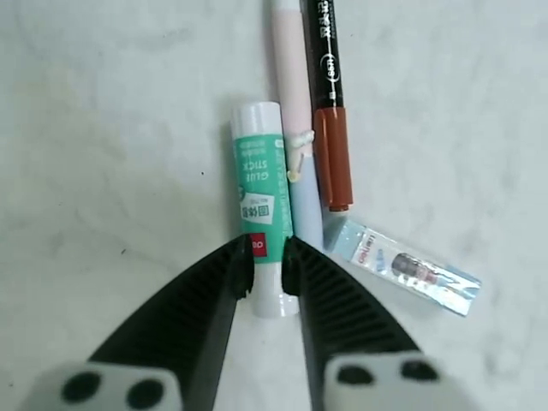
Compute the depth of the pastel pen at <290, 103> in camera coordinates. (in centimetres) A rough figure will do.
About 17 centimetres.
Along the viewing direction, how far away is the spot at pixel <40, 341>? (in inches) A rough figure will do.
Maybe 7 inches.
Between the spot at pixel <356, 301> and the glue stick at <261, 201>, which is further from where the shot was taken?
My answer is the glue stick at <261, 201>.
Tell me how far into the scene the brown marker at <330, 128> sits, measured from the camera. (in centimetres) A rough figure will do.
About 17 centimetres from the camera.
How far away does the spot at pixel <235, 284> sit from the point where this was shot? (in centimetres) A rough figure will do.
The depth is 12 centimetres.
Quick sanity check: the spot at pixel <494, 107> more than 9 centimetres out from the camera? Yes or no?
yes
